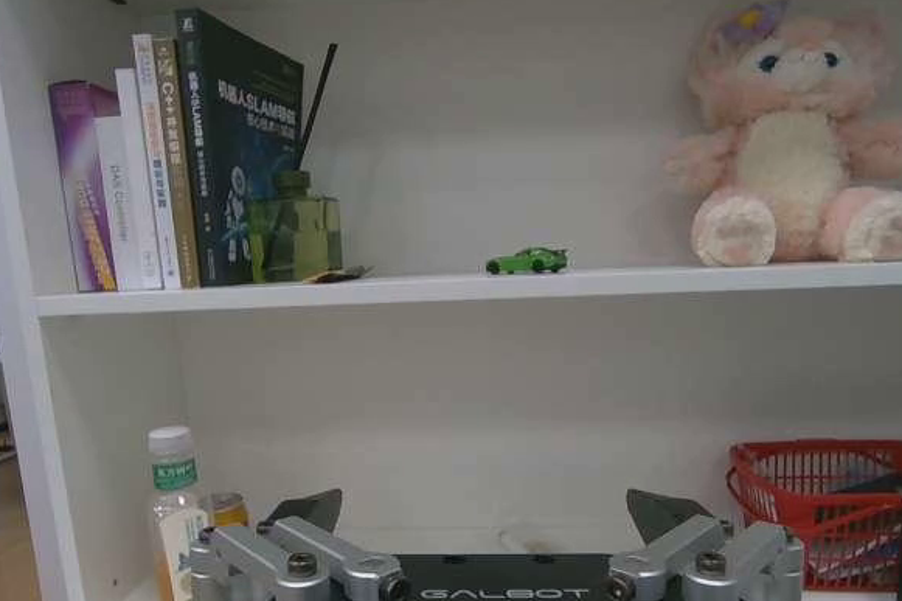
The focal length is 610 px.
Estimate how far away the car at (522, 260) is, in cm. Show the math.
Real size ≈ 8.1 cm
Edges: (486, 262), (567, 259)
Size in the image = √((567 - 486)² + (262 - 259)²) = 81 px
Distance from the camera = focal length · real size / size in the image = 610 · 8.1 / 81 = 61.0 cm
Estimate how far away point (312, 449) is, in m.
0.828
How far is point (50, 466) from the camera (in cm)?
59.4
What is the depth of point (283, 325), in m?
0.801
